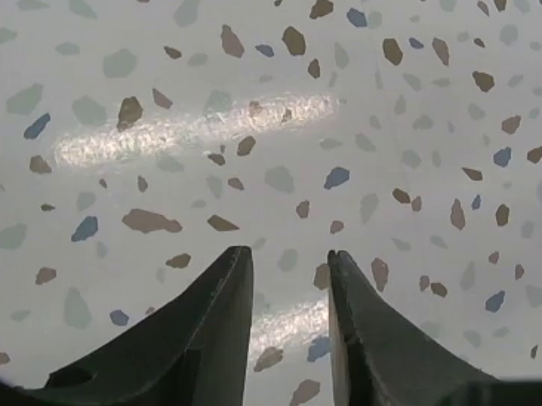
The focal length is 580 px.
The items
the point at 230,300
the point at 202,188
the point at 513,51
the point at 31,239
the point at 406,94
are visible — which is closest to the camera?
the point at 230,300

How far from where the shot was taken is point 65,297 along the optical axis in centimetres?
30.4

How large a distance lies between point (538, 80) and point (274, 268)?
253 millimetres

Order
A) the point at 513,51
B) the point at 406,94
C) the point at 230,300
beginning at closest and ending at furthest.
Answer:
the point at 230,300, the point at 406,94, the point at 513,51

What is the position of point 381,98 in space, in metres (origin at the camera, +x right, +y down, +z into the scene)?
(0.073, -0.069, 0.372)

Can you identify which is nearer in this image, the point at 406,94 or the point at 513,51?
the point at 406,94

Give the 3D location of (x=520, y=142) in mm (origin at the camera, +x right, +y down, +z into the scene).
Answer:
(184, -44, 410)

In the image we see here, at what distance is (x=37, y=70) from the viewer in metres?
0.304

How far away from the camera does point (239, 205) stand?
0.336 metres

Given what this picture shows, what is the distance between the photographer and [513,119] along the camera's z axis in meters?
0.409

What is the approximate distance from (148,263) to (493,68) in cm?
27.7

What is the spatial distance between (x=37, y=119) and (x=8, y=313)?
0.319 ft

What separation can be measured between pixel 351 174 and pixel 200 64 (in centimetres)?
11.4

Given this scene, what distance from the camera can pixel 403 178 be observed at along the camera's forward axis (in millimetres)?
375

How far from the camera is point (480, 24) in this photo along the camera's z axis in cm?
40.4

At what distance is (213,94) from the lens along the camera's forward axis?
33.5 centimetres

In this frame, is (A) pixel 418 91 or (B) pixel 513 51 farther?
(B) pixel 513 51

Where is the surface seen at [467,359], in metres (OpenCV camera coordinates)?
(0.131, 0.104, 0.383)

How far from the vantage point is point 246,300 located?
13.9 cm

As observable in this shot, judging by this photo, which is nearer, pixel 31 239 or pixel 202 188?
pixel 31 239

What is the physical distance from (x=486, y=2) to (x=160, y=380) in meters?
0.415

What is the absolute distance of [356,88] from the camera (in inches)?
14.43

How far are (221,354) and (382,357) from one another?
33mm
